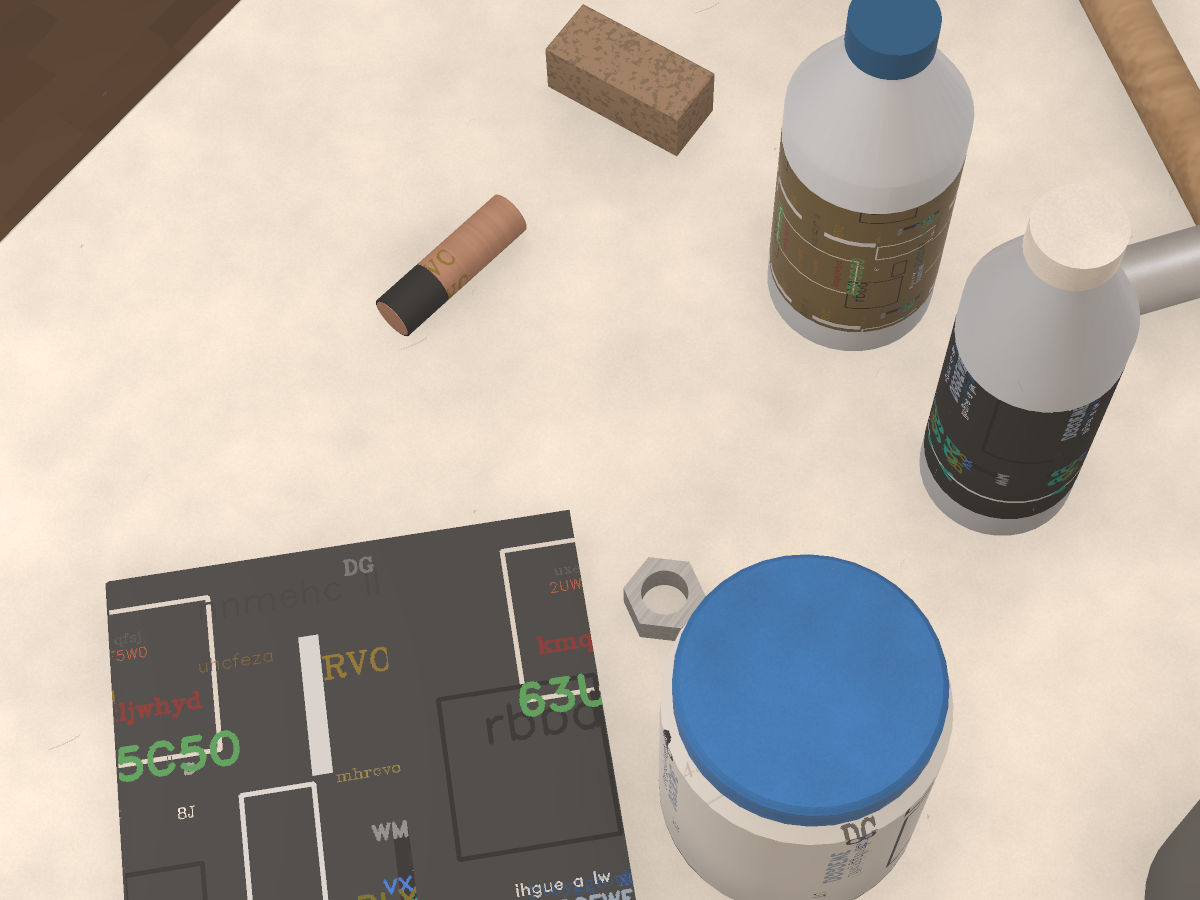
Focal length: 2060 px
Prompt: The nut @ 657,577 — depth? Measure in millimetres.
Response: 741 millimeters.

Prompt: How far off is the bottle @ 868,177 from whoever took this picture? Measure in millimetres.
Response: 687 millimeters.

Prompt: Give the depth of the box @ 630,79 relative to the camera. Measure in millimetres.
Response: 815 millimeters.

Prompt: Please report the distance between the lens and the surface at 961,770. Measure in millimetres.
Response: 716 millimeters.

Prompt: camera to the surface at 906,139 distance pls
Measure in millimetres.
Response: 679 millimeters.

Prompt: How much distance separates the camera from the surface at 1089,134? Measure in millimetres.
Response: 831 millimeters.

Prompt: What's the distance from my viewpoint to the surface at 434,553? Measure in millimetres.
Response: 741 millimeters.

Prompt: Kindly provide the distance between the bottle @ 868,177 and the nut @ 657,577. Measure in millimetres.
Response: 162 millimeters.

